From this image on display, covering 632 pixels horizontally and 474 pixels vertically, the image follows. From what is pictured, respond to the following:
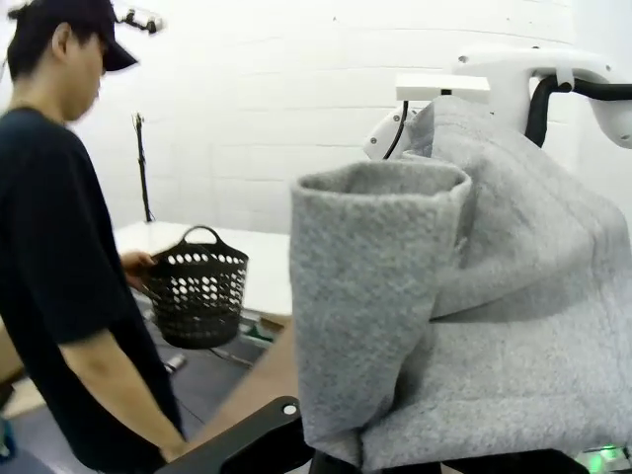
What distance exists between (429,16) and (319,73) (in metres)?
0.635

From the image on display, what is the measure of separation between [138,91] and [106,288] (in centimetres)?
216.1

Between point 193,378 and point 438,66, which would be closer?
point 438,66

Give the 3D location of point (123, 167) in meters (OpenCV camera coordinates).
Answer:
(-1.376, -0.533, 2.273)

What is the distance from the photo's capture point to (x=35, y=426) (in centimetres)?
134.0

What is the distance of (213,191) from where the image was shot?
6.772 feet

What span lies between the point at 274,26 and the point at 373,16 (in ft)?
1.777

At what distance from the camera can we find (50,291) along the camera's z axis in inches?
13.63

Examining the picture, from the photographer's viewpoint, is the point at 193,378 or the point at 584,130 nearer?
the point at 584,130

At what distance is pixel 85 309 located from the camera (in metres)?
0.370

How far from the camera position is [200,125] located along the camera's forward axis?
1976mm

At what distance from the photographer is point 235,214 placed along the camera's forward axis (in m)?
2.050

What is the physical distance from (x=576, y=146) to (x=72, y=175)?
185.6cm

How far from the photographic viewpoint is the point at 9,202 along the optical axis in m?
0.320

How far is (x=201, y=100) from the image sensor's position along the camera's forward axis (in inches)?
75.84

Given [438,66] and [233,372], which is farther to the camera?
[233,372]

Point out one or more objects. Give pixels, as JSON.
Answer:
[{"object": "black basket", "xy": [198, 297]}]

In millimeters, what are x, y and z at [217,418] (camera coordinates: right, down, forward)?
(-177, 320, 576)
